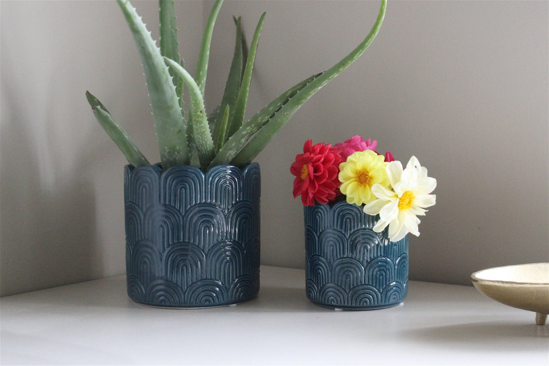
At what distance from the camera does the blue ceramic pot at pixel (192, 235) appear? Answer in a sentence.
Relative to the camera, the blue ceramic pot at pixel (192, 235) sits at a depth of 93.1 centimeters.
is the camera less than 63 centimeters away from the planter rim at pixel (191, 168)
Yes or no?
no
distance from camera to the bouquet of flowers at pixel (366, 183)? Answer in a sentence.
The camera is separated from the bouquet of flowers at pixel (366, 183) by 90.3 centimeters.
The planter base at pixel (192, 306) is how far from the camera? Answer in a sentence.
The planter base at pixel (192, 306) lies at roughly 94.2 centimeters from the camera.
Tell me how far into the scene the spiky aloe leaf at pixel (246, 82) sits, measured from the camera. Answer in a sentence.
The distance from the camera to the spiky aloe leaf at pixel (246, 82) is 99.2 centimeters.
